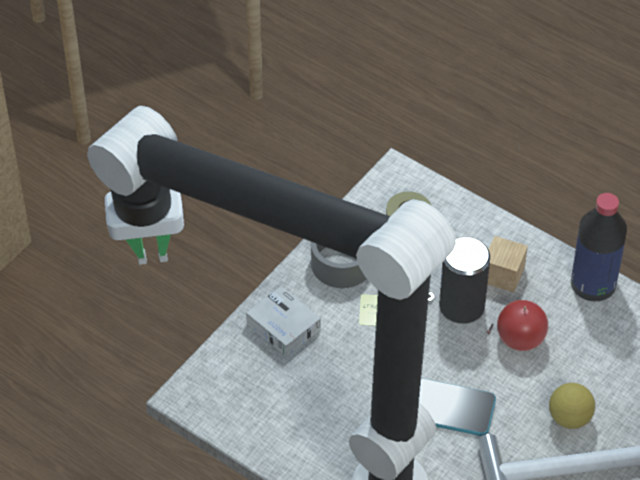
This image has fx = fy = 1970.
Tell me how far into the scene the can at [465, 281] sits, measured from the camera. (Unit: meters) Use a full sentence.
Relative to the camera, the can at [465, 281] sits at a depth of 2.72 m.
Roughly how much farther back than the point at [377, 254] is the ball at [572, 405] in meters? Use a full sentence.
Behind the point at [377, 254], at a greater camera distance, sits the ball at [572, 405], by 0.47 m.
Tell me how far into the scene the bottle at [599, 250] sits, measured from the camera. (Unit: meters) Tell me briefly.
The depth of the bottle at [599, 250] is 2.74 m.
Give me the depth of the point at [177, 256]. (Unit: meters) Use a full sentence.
The distance from the camera to the point at [177, 256] comes out to 3.93 m.
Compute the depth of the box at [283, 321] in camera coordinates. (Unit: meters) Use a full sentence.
From the lens, the box at [283, 321] is about 2.77 m away.
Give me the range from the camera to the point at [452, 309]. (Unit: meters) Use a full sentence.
Along the camera's viewing axis, the point at [452, 309] is 2.78 m out.
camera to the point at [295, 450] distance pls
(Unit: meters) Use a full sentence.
The photo places the point at [295, 450] at a depth of 2.67 m.
